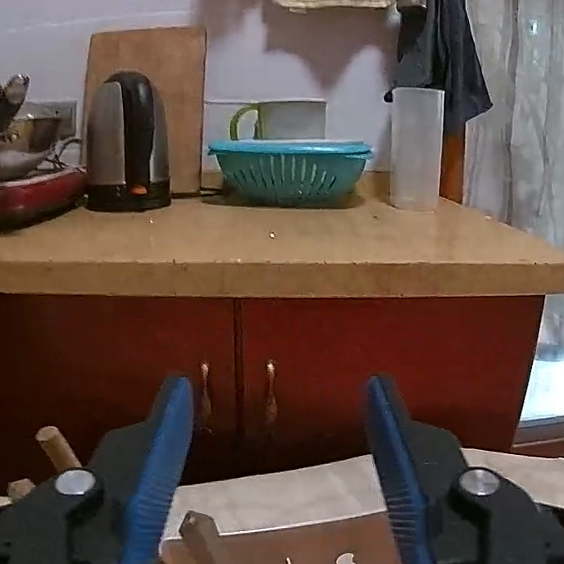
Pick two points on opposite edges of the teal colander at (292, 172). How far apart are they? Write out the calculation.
True size ~ 23.3 cm
Edge pixels: (222, 172), (361, 173)
Apparent size = sqrt((361 - 222)**2 + (173 - 172)**2) = 139 px
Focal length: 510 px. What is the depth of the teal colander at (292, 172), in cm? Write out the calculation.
Distance from the camera = focal length * true size / apparent size = 510 * 23.3 / 139 = 85.5 cm
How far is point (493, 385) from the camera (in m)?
0.585
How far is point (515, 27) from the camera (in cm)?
120.1
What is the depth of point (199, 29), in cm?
96.8
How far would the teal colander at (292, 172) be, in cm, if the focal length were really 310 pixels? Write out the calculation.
Distance from the camera = focal length * true size / apparent size = 310 * 23.3 / 139 = 52.0 cm
